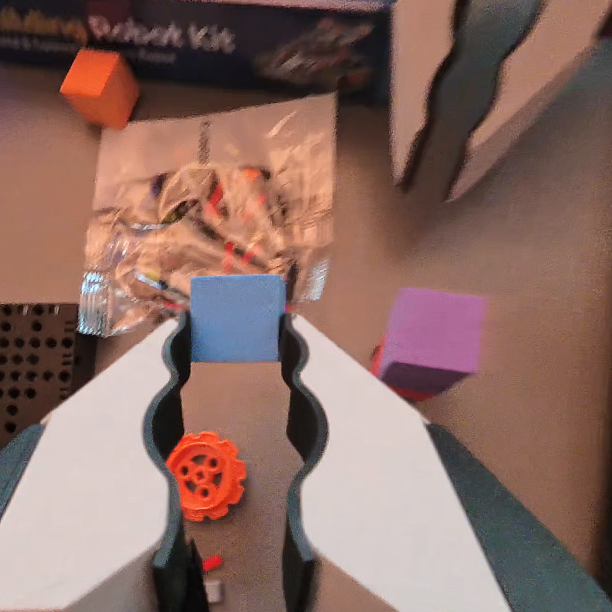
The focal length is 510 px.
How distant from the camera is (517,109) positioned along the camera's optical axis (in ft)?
0.65

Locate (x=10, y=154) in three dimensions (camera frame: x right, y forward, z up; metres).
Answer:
(-0.170, 0.283, 0.083)

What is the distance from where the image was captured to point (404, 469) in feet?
0.28

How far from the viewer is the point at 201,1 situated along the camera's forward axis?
0.24m

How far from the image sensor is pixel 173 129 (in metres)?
0.28

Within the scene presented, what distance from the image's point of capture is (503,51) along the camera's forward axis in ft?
0.98

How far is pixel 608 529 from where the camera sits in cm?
22.0

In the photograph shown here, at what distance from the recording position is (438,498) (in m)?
0.08

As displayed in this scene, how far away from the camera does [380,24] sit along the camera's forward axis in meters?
0.24

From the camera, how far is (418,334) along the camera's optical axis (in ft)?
0.55
